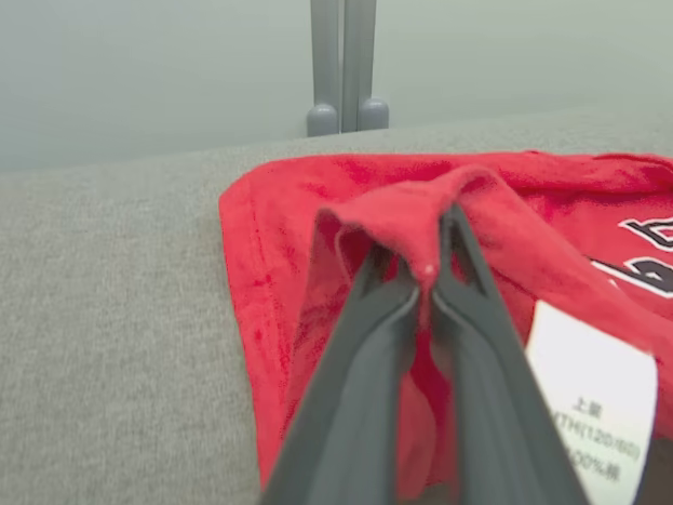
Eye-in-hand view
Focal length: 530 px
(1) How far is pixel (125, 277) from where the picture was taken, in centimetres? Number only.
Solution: 26.3
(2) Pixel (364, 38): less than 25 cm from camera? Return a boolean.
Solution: false
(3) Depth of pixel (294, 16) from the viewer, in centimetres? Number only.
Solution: 57.6
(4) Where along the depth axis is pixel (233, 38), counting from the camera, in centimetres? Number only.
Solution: 57.9
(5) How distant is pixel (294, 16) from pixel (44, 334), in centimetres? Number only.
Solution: 45.5
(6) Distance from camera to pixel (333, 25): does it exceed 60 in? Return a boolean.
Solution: false
